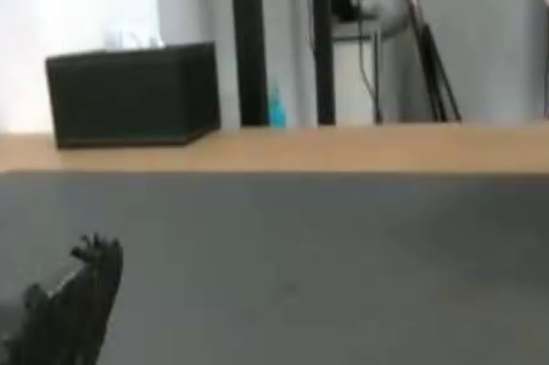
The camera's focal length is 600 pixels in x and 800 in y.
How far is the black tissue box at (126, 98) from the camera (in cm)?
81.7
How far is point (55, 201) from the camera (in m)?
0.603
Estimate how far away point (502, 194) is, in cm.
51.8
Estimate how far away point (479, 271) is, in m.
0.383
